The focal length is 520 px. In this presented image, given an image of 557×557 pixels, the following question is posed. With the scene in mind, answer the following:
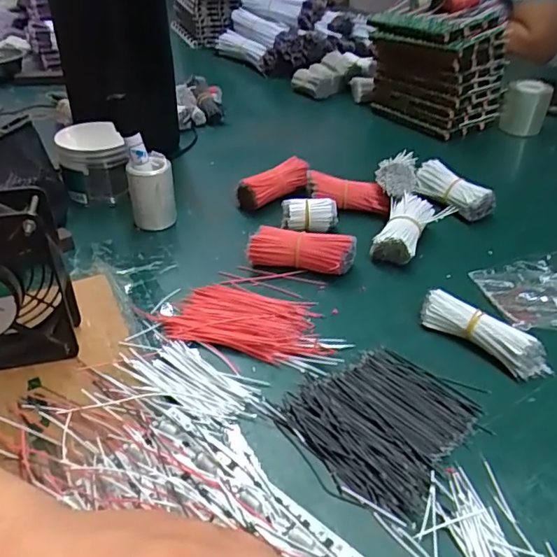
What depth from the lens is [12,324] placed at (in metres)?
0.353

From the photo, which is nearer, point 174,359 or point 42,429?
point 42,429

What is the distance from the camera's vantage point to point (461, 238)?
517 mm

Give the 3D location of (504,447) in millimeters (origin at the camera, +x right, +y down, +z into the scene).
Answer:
(141, 106, 328)

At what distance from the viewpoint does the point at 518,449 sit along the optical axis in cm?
32.7

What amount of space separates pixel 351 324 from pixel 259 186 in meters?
0.208

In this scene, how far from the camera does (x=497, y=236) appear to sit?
524 mm

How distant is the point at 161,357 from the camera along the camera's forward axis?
1.267ft

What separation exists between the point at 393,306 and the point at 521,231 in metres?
0.193

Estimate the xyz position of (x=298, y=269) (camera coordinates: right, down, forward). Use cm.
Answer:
(1.8, -0.8, 47.4)

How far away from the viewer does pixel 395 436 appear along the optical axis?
1.084 ft

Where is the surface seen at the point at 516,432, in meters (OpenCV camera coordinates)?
(0.153, 0.099, 0.337)

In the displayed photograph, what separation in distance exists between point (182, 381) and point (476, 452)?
198 millimetres

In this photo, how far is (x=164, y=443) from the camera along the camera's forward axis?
0.319 m

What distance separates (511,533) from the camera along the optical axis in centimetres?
28.2

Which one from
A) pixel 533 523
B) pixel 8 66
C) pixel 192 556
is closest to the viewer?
pixel 192 556

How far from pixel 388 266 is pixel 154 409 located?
0.828 ft

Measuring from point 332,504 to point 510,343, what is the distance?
174 millimetres

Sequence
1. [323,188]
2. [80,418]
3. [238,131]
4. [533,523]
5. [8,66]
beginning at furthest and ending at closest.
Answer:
[8,66]
[238,131]
[323,188]
[80,418]
[533,523]

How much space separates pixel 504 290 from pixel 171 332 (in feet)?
0.936

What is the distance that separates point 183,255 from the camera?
0.503m

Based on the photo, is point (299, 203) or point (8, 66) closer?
point (299, 203)

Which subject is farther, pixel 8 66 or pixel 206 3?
pixel 206 3
